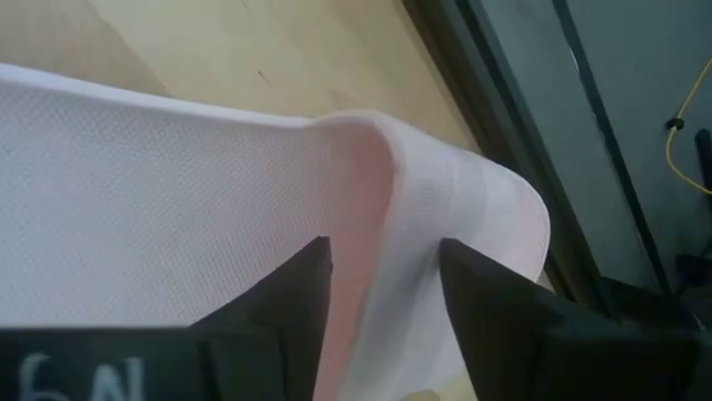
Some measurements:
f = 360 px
What is the depth value of the point at <258, 241>? -> 0.129 m
Am I right that the point at <43, 91> is closer to the camera than the point at <248, 33>, or not? -> yep
What's nearer the camera in this picture, the point at <655, 67> or the point at <185, 208>? -> the point at <185, 208>
Report the point-to-point distance between the point at <248, 33> and the point at <655, 67>. -> 2.327 m
